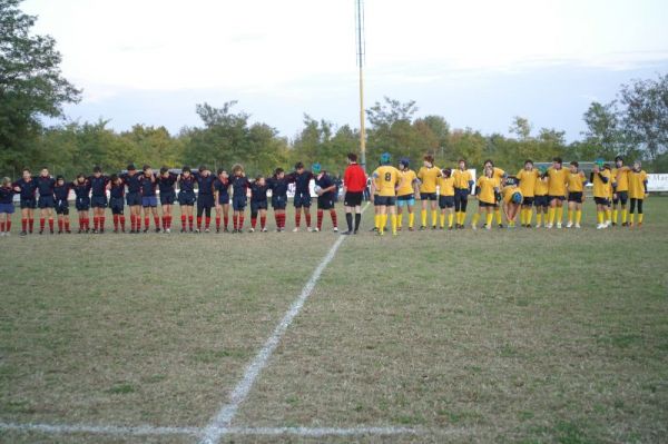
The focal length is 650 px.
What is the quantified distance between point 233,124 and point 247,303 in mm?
43325

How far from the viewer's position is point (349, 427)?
4.34 m

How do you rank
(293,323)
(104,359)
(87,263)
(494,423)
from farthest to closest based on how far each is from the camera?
(87,263)
(293,323)
(104,359)
(494,423)

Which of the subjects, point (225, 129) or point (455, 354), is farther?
point (225, 129)

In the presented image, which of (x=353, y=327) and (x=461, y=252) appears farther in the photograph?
(x=461, y=252)

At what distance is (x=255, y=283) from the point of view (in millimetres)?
9867

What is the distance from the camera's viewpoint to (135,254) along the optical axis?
45.3 feet

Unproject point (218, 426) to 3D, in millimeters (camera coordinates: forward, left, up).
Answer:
(4379, 782, -1390)

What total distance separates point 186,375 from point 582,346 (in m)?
3.71

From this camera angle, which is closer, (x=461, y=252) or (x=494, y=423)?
(x=494, y=423)

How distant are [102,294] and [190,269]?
2.31 metres

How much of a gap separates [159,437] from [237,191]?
14.7m

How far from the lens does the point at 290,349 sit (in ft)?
20.3

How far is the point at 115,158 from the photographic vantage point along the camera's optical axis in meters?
56.6

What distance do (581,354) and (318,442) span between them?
2.99 m

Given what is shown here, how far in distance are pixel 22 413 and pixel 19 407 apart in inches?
5.0

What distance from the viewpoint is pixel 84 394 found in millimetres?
5035

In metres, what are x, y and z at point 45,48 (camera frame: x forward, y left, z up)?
(45.66, 20.44, 12.29)

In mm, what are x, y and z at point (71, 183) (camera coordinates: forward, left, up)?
(19906, 8087, 1202)

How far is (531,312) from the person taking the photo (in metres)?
7.68

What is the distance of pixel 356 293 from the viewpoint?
8.95 metres

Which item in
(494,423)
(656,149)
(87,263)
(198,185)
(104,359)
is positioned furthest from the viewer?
(656,149)

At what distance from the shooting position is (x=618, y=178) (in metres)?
18.6
